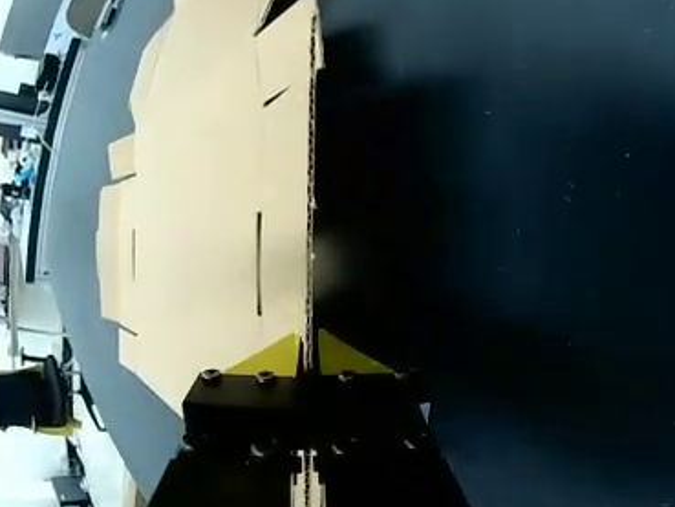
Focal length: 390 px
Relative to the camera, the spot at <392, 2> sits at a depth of 0.147 meters.
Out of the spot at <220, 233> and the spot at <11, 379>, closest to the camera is the spot at <220, 233>.
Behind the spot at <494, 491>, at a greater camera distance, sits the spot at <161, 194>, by 0.117 meters.
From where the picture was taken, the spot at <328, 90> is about 0.169 meters away.
